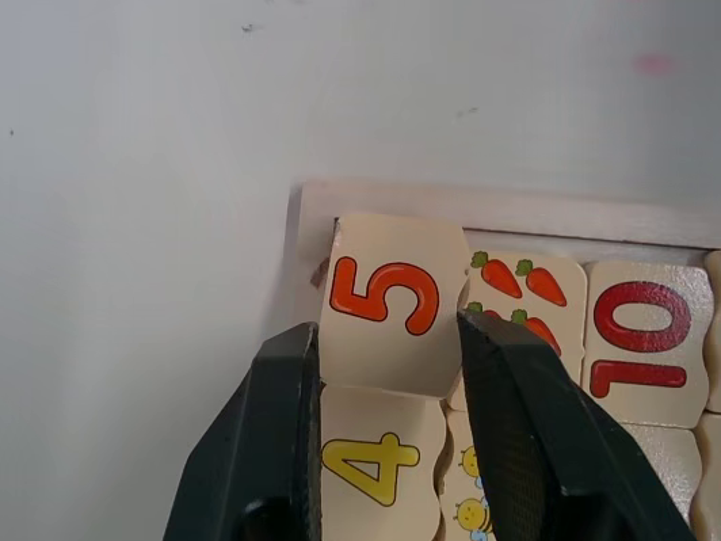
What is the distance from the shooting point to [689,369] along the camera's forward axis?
11.9 centimetres

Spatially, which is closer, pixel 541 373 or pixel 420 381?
pixel 541 373

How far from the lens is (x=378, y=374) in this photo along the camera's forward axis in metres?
0.10

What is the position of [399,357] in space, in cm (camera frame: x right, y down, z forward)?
(0.7, 1.6, 10.1)

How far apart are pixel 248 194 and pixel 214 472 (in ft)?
0.24

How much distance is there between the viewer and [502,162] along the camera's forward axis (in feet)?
0.41

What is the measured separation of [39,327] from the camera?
4.80 inches

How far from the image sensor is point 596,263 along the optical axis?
0.394 feet

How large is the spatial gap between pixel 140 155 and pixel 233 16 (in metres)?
0.04

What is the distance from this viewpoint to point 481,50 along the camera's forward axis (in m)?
0.13

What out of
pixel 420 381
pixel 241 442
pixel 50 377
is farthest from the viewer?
pixel 50 377

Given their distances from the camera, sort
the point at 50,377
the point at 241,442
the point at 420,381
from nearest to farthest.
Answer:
the point at 241,442 → the point at 420,381 → the point at 50,377

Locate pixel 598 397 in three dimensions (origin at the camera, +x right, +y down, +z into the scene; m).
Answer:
(0.052, 0.028, 0.118)

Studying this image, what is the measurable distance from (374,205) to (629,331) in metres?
0.06

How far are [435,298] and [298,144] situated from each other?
1.98 inches

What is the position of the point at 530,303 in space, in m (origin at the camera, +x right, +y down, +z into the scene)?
(0.037, 0.007, 0.119)

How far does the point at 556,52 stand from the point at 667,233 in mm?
49

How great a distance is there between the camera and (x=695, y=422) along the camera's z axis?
0.12 metres

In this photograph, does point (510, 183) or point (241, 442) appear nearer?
point (241, 442)

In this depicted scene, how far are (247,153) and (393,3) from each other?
0.05 metres

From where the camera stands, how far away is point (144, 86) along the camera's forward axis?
0.12 meters

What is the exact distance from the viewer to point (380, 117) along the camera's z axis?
125 millimetres

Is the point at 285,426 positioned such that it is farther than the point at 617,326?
No
